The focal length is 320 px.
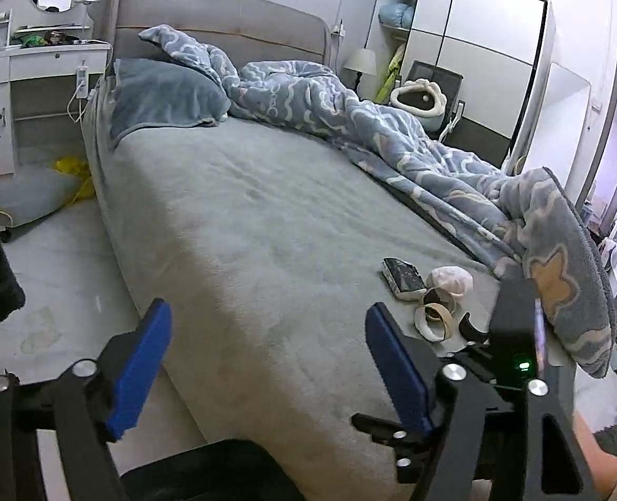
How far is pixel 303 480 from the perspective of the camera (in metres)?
0.296

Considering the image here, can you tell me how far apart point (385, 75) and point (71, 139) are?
2.589 metres

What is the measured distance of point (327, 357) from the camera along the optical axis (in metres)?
0.333

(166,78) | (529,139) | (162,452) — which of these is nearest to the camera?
(162,452)

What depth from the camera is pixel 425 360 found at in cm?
9.0

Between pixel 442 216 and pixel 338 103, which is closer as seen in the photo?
pixel 442 216

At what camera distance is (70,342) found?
2.078 feet

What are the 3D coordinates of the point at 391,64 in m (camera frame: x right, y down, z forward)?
(0.788, -1.615, 2.446)

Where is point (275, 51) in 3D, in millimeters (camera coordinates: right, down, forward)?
(-172, -1226, 1708)

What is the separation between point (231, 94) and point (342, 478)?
119.9 cm

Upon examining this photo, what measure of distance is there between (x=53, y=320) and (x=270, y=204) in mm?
682

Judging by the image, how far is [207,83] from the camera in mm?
974

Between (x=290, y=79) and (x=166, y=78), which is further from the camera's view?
(x=290, y=79)

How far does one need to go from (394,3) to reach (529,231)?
2.787 m

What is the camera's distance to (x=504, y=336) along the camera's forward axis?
0.142 m

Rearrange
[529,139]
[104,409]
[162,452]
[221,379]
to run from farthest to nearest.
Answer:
1. [529,139]
2. [162,452]
3. [221,379]
4. [104,409]

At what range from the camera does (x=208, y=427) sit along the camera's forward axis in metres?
0.468

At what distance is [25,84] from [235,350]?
65.57 inches

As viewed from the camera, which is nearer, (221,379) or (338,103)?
(221,379)

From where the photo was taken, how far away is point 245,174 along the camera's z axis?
0.661 metres

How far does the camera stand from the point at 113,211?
0.784m

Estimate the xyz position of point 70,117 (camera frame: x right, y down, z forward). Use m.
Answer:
(-1.195, -0.664, 1.200)

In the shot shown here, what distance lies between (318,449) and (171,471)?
192mm
